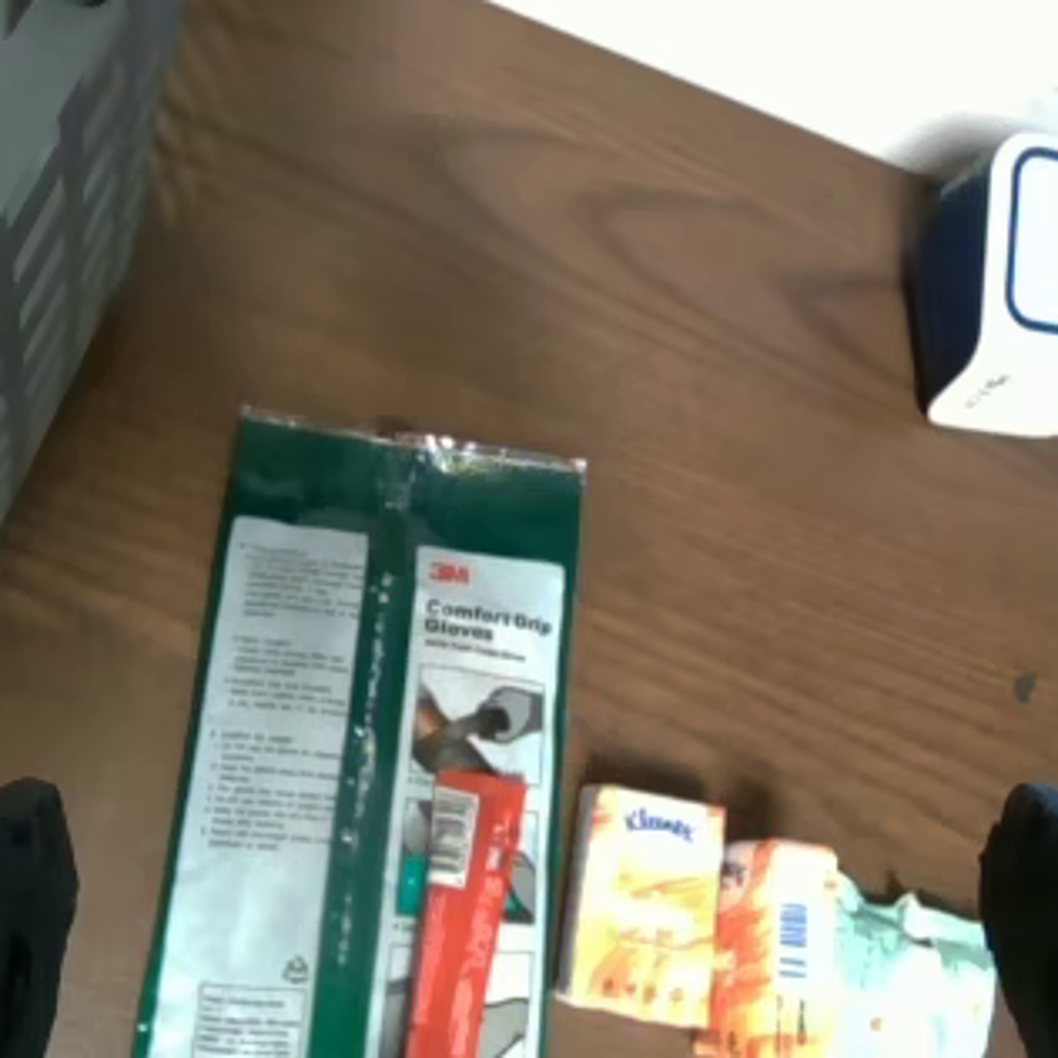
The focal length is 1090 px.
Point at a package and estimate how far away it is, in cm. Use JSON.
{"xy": [396, 550], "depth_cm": 42.2}
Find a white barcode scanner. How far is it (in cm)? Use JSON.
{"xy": [1022, 259], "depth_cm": 48.7}
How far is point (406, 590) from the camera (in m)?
0.415
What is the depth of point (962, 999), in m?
0.406
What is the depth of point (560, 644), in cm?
42.8
